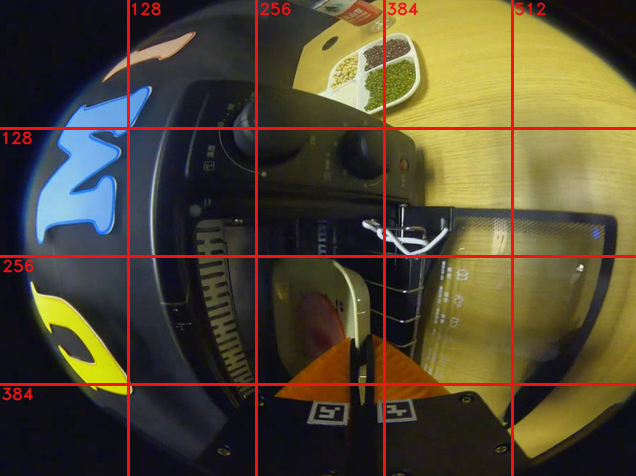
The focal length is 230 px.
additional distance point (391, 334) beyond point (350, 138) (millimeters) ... 36
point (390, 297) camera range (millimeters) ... 156
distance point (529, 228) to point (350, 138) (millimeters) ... 141
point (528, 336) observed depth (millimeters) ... 99
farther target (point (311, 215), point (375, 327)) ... point (375, 327)
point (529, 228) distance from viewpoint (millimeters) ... 106
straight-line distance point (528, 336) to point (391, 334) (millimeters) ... 117
